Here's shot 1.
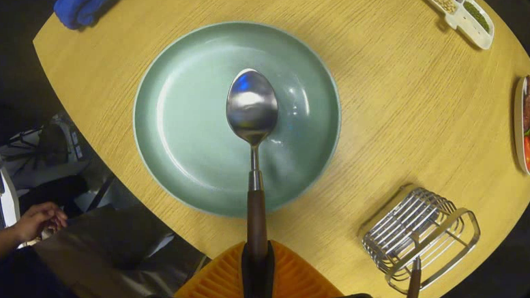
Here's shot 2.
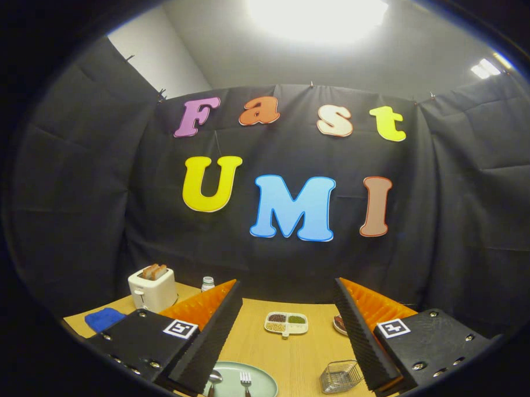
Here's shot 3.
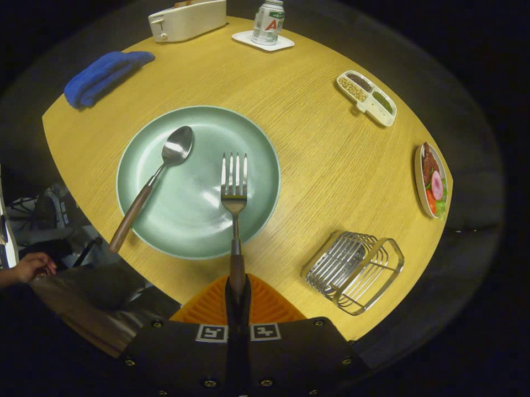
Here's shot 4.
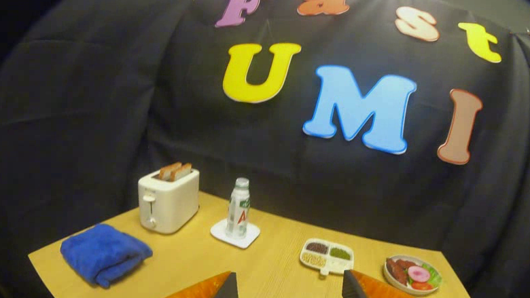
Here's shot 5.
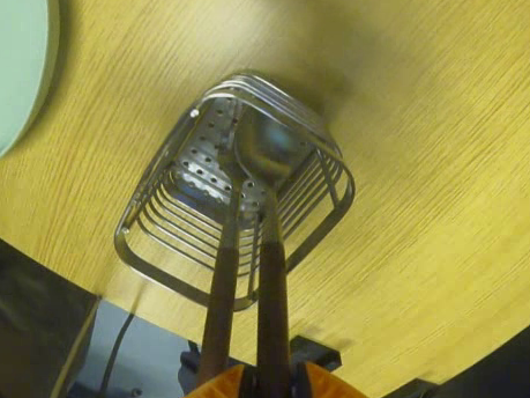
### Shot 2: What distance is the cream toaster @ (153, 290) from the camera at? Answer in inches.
18.9

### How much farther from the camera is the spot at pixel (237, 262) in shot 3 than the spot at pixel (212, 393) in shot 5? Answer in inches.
1.1

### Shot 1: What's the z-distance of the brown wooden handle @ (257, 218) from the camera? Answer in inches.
5.3

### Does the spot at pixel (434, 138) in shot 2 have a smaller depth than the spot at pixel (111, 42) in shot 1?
Nope

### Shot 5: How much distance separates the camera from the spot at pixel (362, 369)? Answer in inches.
14.4

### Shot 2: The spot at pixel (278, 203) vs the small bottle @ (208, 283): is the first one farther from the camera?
Yep

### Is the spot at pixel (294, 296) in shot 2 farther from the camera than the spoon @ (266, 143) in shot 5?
Yep

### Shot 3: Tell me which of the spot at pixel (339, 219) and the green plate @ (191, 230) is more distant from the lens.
spot at pixel (339, 219)

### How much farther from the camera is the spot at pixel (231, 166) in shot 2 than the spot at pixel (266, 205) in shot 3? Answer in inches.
23.0

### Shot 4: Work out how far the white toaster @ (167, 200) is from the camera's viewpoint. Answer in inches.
21.5

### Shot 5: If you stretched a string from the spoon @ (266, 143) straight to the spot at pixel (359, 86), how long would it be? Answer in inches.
2.9

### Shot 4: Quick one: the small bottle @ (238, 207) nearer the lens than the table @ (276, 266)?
Nope

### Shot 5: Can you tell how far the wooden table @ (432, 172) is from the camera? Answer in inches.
9.8

